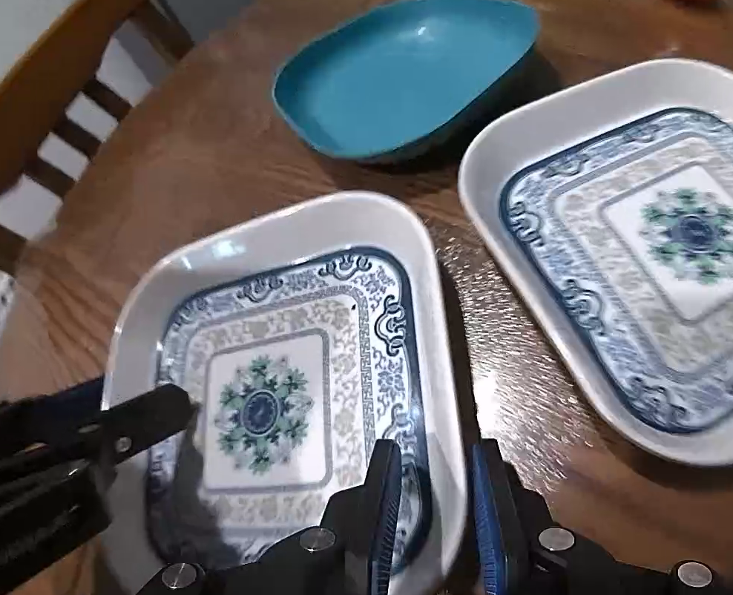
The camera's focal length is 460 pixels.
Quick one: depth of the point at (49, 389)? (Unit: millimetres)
230 mm.
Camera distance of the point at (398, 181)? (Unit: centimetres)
20 cm.
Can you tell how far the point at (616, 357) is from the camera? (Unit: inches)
5 in.
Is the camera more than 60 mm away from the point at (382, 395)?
Yes.
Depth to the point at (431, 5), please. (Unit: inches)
9 in.
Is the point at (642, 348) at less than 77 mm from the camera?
No.
